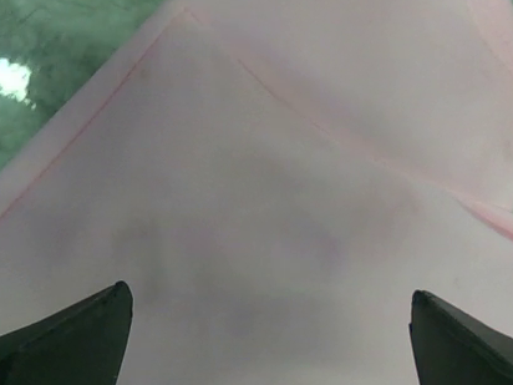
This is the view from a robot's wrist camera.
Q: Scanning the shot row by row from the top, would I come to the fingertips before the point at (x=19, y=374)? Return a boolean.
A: true
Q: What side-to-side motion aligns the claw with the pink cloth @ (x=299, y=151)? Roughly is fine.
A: 0.01 m right
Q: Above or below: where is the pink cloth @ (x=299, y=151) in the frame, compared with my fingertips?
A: above
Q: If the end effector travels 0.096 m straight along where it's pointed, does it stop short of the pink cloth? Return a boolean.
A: false
